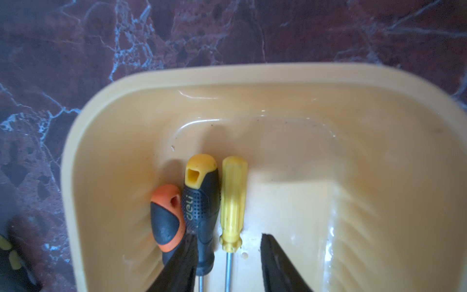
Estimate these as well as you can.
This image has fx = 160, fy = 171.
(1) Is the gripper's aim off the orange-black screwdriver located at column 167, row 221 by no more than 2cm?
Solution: no
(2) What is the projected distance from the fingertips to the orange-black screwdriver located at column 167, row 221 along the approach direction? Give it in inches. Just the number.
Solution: 0.7
